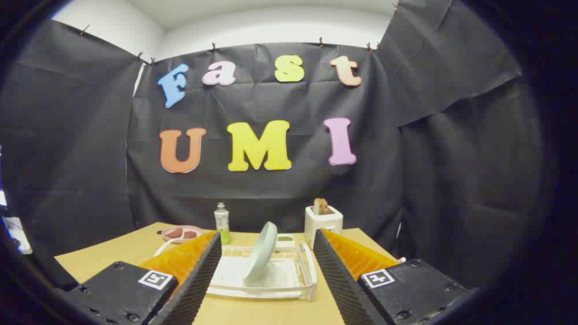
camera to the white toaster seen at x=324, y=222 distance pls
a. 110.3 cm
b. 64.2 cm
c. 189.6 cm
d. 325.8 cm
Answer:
b. 64.2 cm
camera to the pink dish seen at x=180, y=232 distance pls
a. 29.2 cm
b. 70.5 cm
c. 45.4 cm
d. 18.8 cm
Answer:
b. 70.5 cm
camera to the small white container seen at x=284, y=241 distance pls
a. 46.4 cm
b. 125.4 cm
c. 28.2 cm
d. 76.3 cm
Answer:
d. 76.3 cm
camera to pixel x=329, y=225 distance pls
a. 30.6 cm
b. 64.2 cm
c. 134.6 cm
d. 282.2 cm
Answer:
b. 64.2 cm
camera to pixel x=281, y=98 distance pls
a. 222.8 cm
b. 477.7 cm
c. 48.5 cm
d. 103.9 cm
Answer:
d. 103.9 cm
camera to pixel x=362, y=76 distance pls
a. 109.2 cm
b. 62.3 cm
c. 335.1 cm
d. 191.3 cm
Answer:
a. 109.2 cm
